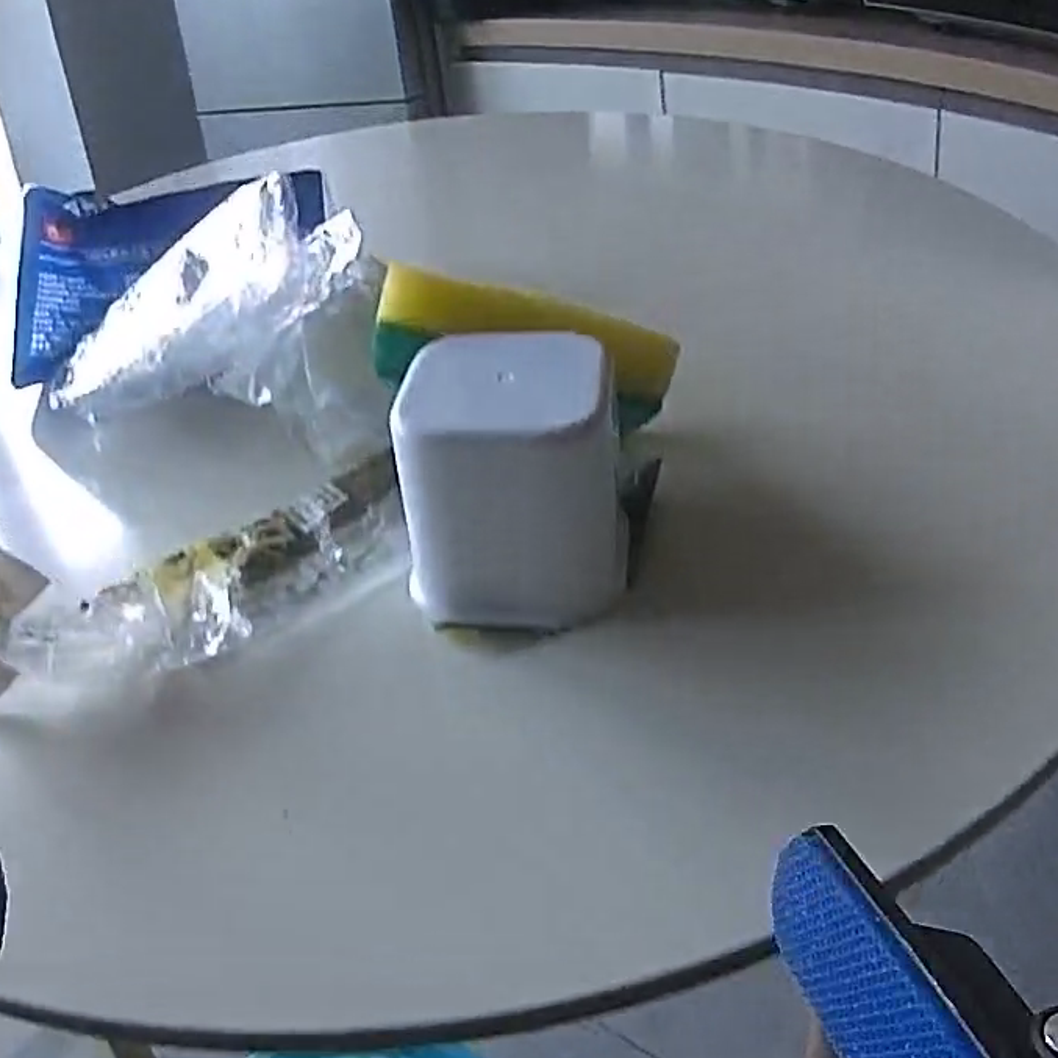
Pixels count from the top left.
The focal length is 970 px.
> If objects were handed over in order from the top of the image to the bottom, which of the white canister or the blue plastic pouch would be handed over first?
The blue plastic pouch.
> Would a robot be mistaken if it reported that the white canister appears right of the blue plastic pouch in the camera image?
No.
> If the blue plastic pouch were pushed straight away from the white canister, which way would it move from the camera's view, right or left?
Left.
> If a torch held at the camera lights two identical objects, which ends up lit more weakly, the blue plastic pouch or the white canister?
The blue plastic pouch.
> Suppose the blue plastic pouch and the white canister were shifted, keeping their distances from the camera, so it looked straight through both. Which would be at the back, the white canister or the blue plastic pouch?
The blue plastic pouch.
